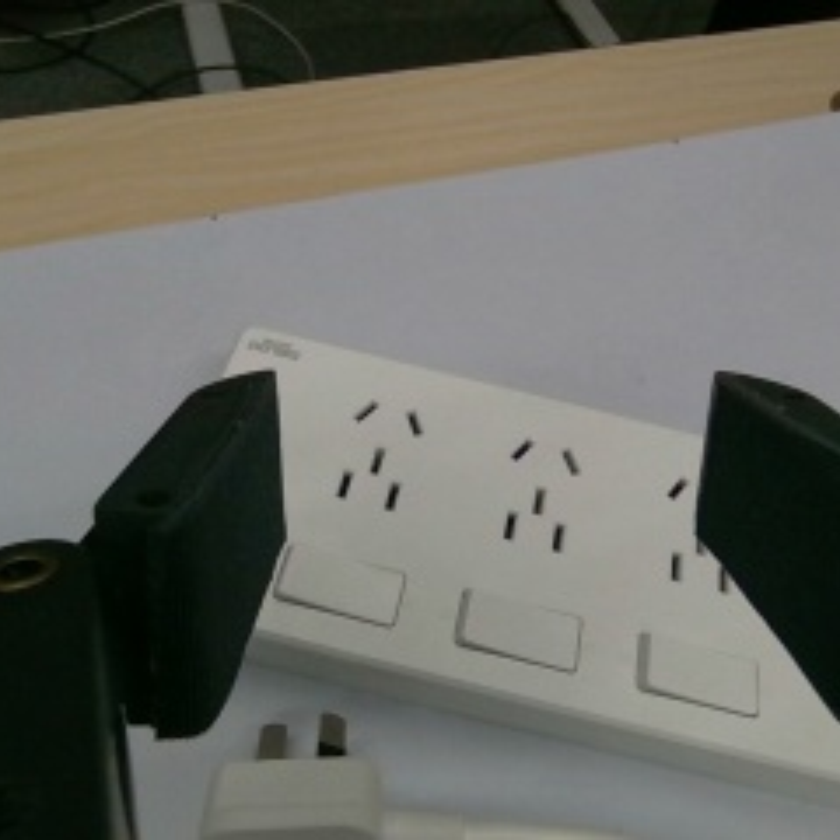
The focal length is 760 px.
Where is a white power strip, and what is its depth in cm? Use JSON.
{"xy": [498, 586], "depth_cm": 18.8}
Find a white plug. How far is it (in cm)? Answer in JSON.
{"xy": [285, 796], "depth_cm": 14.8}
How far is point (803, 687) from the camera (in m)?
0.183
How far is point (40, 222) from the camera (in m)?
0.298
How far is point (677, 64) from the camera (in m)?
0.402
